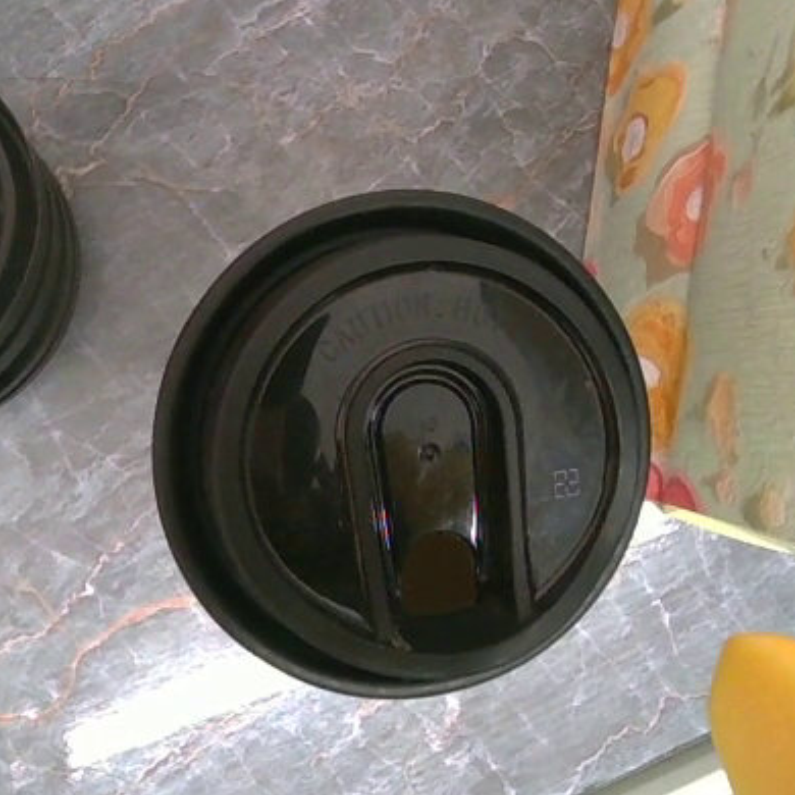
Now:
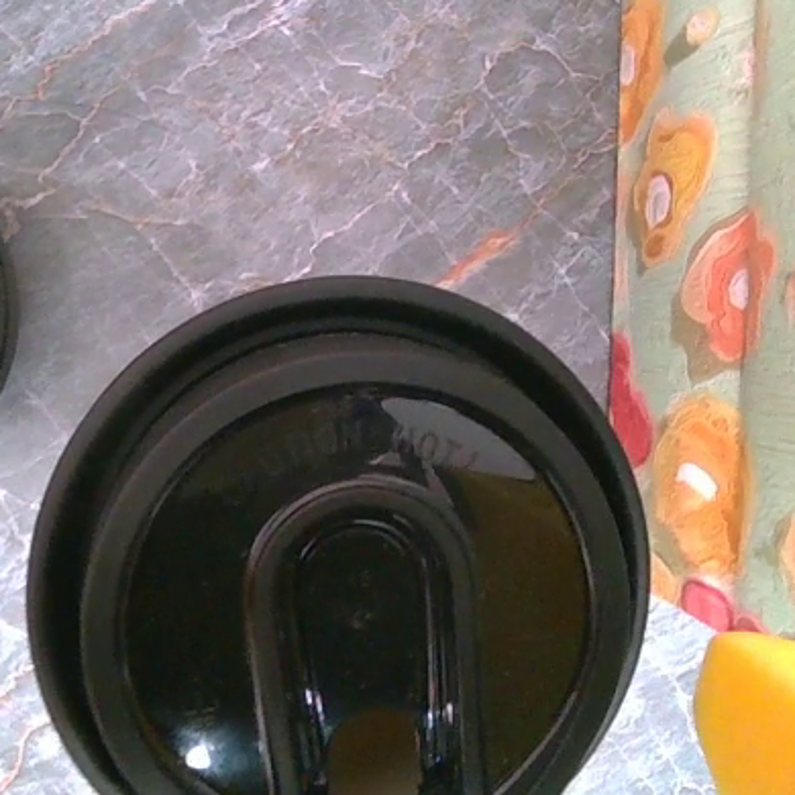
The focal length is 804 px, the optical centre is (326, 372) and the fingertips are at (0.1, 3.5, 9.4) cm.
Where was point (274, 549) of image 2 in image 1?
[362, 397]
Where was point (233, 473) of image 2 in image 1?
[328, 336]
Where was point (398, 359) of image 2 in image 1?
[451, 242]
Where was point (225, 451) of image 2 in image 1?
[322, 318]
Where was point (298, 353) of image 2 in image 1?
[370, 243]
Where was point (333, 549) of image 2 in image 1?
[404, 399]
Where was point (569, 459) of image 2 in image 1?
[582, 313]
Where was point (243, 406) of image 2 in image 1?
[336, 281]
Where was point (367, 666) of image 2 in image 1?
[433, 494]
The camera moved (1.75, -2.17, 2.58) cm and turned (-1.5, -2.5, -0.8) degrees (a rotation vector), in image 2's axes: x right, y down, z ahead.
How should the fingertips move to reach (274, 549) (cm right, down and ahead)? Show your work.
Match in image 1: (362, 397)
Lens distortion: small
Corrected for the turn = (362, 397) rotated by (1.5, 2.5, 0.8) degrees = (397, 377)
Parallax in y = 377 - 549 = -172 px
Pixels from centre = 377 - 372 = 5 px
Depth = (focal length · move down - pixels from centre · move ahead) / parallax = (804 · (-2.17) - 5 · 2.58) / (-172) = (-1744.68 - 12.9) / (-172) = -1757.58 / (-172) = 10.2 cm
Right of the camera = (x - centre x) · depth / focal length = (274 - 326) · 10.2 / 804 = -0.7 cm
Down from the camera = (y - centre y) · depth / focal length = (549 - 372) · 10.2 / 804 = 2.2 cm
Offset = (right, down, depth) - fingertips = (-0.7, 2.2, 10.2) - (0.1, 3.5, 9.4) = (-0.8, -1.3, 0.8) cm
Is that point where the fingertips would close? maybe
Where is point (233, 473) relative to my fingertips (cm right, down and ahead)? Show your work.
Match in image 1: (328, 336)
Lens distortion: small
Corrected for the turn = (328, 336) rotated by (1.5, 2.5, 0.8) degrees = (364, 315)
Parallax in y = 315 - 473 = -158 px
Pixels from centre = 315 - 372 = -57 px
Depth = (focal length · move down - pixels from centre · move ahead) / parallax = (804 · (-2.17) - (-57) · 2.58) / (-158) = (-1744.68 - (-147.06)) / (-158) = -1597.62 / (-158) = 10.1 cm
Right of the camera = (x - centre x) · depth / focal length = (233 - 326) · 10.1 / 804 = -1.2 cm
Down from the camera = (y - centre y) · depth / focal length = (473 - 372) · 10.1 / 804 = 1.3 cm
Offset = (right, down, depth) - fingertips = (-1.2, 1.3, 10.1) - (0.1, 3.5, 9.4) = (-1.3, -2.2, 0.7) cm
Is that point where the fingertips would close? no
